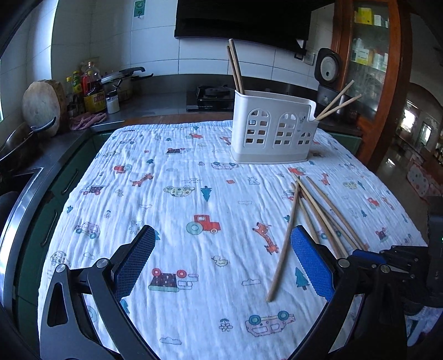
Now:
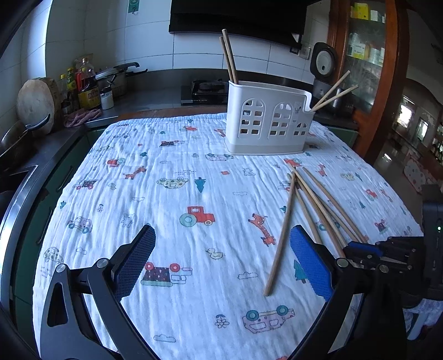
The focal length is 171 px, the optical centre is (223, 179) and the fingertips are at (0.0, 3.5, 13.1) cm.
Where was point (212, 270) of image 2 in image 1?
[217, 277]
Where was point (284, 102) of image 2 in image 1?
[289, 112]
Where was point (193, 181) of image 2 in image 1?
[199, 189]
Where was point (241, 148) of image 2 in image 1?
[246, 157]
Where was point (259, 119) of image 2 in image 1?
[264, 129]
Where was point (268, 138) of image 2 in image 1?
[273, 147]
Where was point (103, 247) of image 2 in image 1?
[110, 253]
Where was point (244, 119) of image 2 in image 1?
[250, 128]
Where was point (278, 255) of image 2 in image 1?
[280, 263]
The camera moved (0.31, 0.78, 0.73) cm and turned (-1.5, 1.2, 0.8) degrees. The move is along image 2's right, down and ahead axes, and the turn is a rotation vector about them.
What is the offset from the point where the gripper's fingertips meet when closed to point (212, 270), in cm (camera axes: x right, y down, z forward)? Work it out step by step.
In image 1: (217, 277)
Lens distortion: too large to triangulate
Depth ≈ 16.7 cm
Right of the camera ≈ -1.2 cm
Down from the camera ≈ 10.0 cm
Offset = (right, down, depth) - fingertips = (-1.2, 10.0, 16.7) - (0.0, 3.5, 13.1) = (-1.2, 6.5, 3.6) cm
Would closing now pinch that exact spot? no
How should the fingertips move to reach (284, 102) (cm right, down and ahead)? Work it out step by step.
In image 1: (289, 112)
Lens distortion: too large to triangulate
Depth ≈ 28.4 cm
Right of the camera ≈ 11.4 cm
Down from the camera ≈ -14.3 cm
Offset = (right, down, depth) - fingertips = (11.4, -14.3, 28.4) - (0.0, 3.5, 13.1) = (11.4, -17.8, 15.3) cm
Would closing now pinch that exact spot? no
